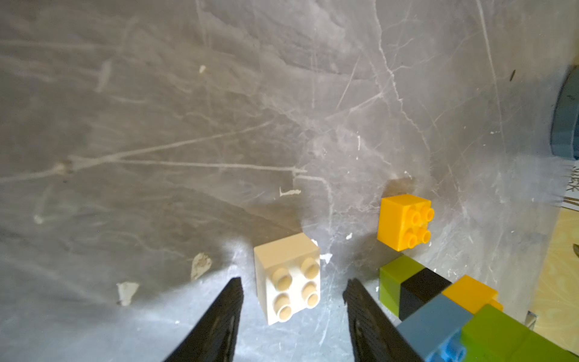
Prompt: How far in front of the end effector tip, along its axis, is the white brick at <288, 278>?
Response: 5 millimeters.

